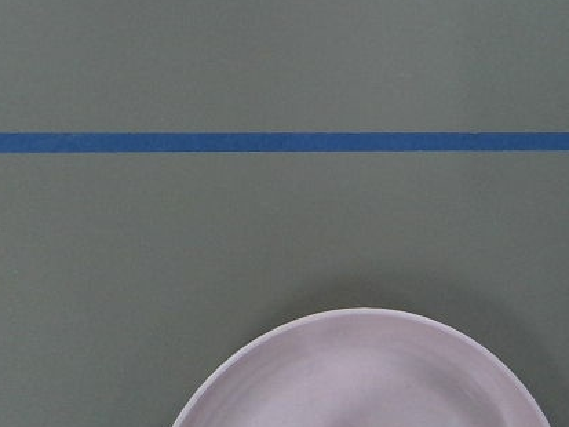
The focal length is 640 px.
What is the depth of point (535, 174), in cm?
35.2
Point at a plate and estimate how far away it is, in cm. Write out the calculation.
Pixel: (390, 382)
Opposite edges: (196, 393), (528, 393)
Span in the image = 528 - 196 = 332 px
Actual span ≈ 15.9 cm
Depth = focal length × actual span / span in the image = 640 × 15.9 / 332 = 30.7 cm
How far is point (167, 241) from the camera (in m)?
0.33
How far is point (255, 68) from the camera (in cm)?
34.4
